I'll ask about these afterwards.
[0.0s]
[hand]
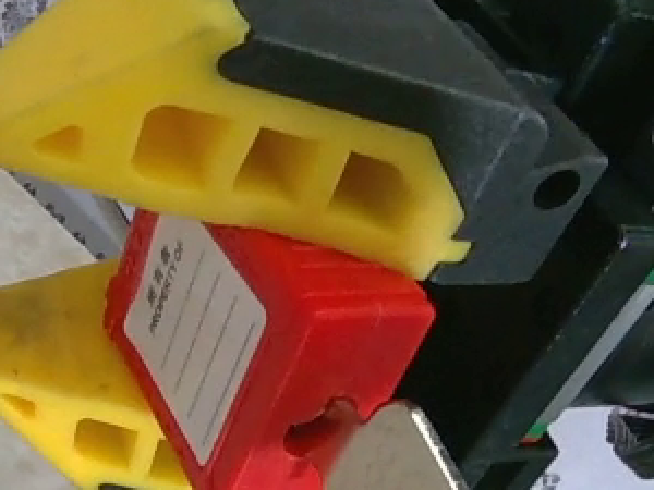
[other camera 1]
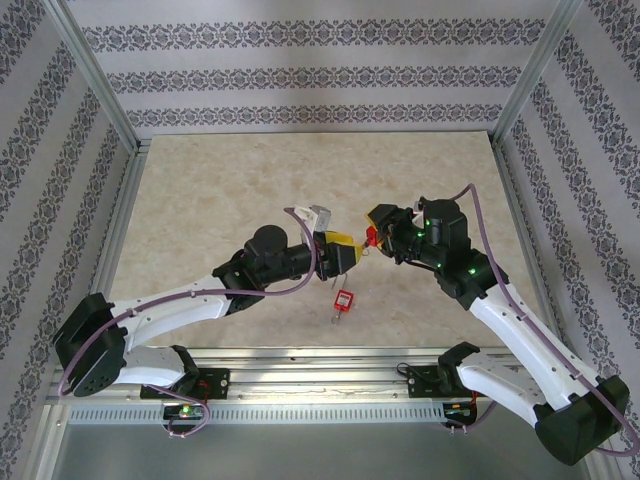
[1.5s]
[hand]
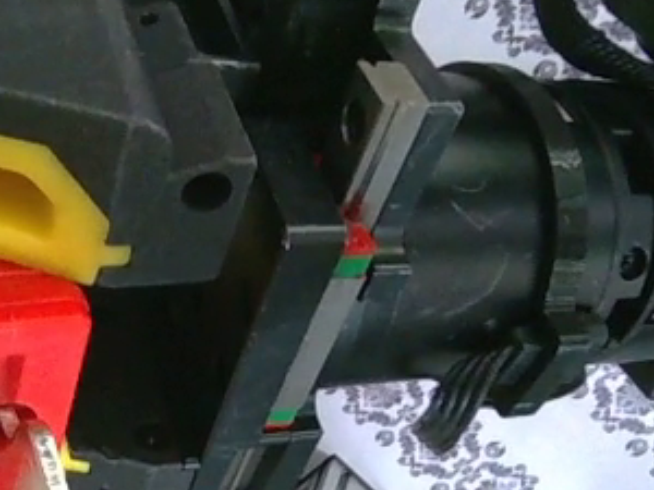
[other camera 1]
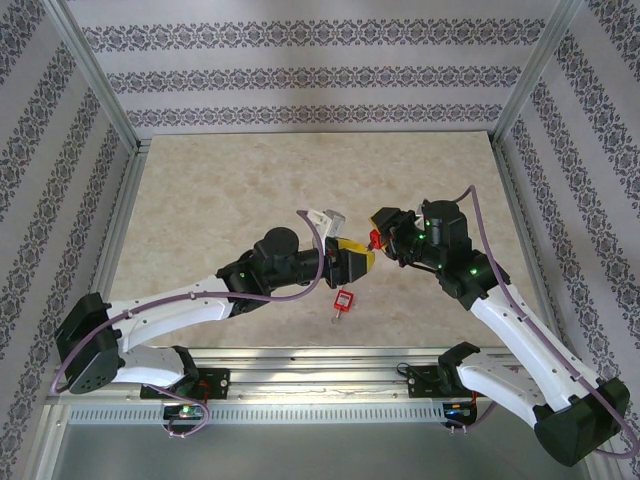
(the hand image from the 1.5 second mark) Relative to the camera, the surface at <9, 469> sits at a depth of 10.5 centimetres.
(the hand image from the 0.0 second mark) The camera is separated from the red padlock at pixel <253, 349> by 10.2 centimetres.
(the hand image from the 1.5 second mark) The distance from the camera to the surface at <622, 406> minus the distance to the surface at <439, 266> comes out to 48.9 centimetres.
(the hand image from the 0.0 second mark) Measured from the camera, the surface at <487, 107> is 9.9 centimetres away.
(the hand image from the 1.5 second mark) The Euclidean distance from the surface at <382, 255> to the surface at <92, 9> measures 4.9 centimetres.
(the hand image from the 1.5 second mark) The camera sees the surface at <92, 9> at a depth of 10.3 centimetres.
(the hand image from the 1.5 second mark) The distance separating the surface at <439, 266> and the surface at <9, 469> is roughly 7.0 centimetres.
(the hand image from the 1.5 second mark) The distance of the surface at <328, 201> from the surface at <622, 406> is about 56.6 centimetres.
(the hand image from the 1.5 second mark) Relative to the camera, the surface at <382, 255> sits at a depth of 11.8 centimetres.
